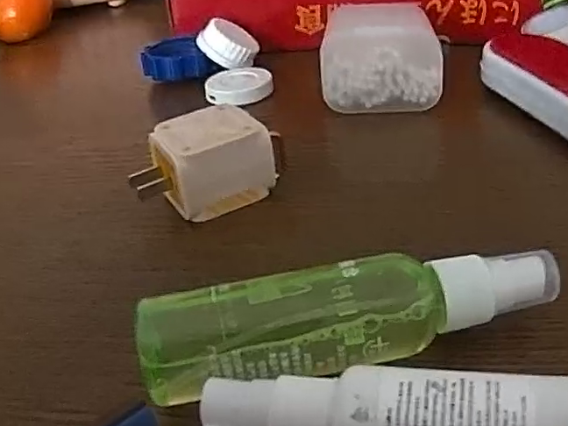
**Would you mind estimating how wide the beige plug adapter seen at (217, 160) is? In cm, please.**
About 5.7 centimeters.

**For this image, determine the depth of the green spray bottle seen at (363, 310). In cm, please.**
About 18.2 centimeters.

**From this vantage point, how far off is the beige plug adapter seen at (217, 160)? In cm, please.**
About 25.8 centimeters.

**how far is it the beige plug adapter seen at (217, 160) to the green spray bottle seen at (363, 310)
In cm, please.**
About 11.1 centimeters.

